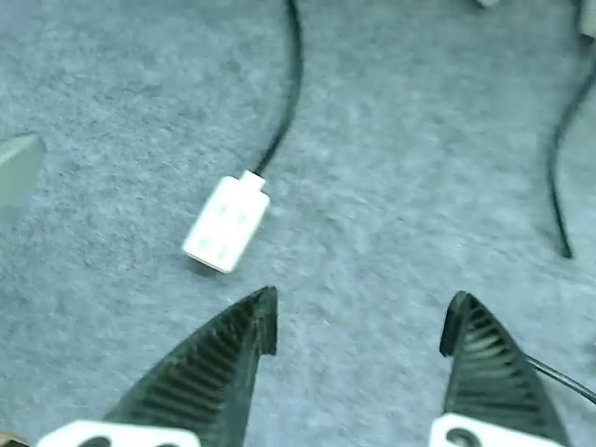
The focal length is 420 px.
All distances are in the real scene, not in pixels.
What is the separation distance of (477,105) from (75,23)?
0.239m

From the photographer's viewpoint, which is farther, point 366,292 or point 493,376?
point 366,292

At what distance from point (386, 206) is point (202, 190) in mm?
108

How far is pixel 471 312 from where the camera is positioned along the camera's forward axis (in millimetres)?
107

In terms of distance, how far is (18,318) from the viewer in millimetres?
250

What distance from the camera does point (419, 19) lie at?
0.243 m

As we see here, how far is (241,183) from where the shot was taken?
0.229 meters

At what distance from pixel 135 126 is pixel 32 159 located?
0.226 ft

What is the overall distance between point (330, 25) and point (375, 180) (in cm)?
9.3

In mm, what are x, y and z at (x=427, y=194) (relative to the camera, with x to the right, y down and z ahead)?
(69, -17, 244)

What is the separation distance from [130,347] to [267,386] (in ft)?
0.275

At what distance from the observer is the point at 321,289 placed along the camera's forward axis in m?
0.246

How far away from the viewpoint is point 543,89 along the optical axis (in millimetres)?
242

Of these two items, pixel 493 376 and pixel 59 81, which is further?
pixel 59 81

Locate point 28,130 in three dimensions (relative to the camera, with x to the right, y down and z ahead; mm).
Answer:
(-166, -55, 248)

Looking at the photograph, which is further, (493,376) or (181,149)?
(181,149)

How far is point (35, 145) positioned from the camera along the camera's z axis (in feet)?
0.633

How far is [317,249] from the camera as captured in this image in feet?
0.806

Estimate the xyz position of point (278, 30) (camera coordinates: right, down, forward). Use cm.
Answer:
(-1.8, -11.2, 24.4)

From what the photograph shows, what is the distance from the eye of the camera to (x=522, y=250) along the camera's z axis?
9.61 inches
